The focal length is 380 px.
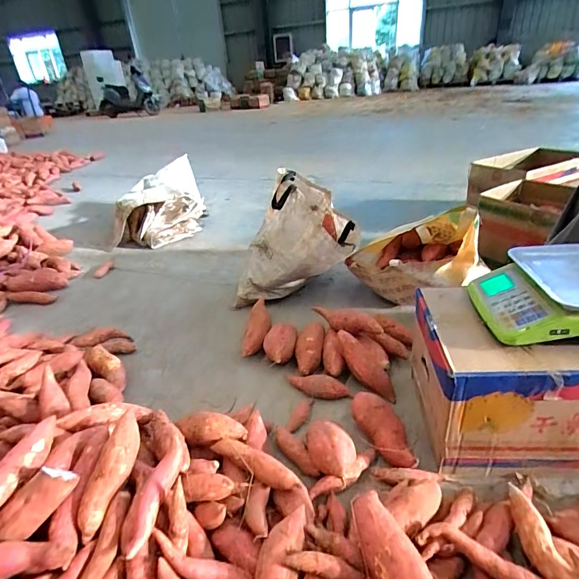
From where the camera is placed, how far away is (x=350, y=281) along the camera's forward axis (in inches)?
57.73

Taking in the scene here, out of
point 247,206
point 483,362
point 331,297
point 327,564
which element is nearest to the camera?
point 327,564

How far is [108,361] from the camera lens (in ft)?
3.607

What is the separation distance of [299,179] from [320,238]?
32.9cm

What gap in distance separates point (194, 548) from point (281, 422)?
14.16 inches

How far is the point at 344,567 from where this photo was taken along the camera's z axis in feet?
1.830

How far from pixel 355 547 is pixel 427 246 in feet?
3.035

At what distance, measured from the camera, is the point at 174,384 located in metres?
1.095

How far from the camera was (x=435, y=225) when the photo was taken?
4.411 feet

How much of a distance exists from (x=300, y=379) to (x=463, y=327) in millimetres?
434

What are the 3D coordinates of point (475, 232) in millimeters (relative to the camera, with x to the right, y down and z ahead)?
(545, -168, 1117)

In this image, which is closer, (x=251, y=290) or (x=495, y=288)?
(x=495, y=288)

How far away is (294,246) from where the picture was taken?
1.281 meters

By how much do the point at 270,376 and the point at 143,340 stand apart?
1.577 ft

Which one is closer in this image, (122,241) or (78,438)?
(78,438)

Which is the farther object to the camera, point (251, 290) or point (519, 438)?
point (251, 290)

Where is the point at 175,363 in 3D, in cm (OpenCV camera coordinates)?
(-34.9, 22.8, 117.0)

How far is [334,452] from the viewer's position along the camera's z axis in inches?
28.12

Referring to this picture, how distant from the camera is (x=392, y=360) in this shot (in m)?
1.069

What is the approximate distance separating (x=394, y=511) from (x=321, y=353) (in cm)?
46.1

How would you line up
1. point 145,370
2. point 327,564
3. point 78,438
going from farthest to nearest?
point 145,370 → point 78,438 → point 327,564

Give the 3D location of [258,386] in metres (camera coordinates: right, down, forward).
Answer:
(-0.082, 0.261, 1.027)

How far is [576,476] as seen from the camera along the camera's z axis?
732 mm
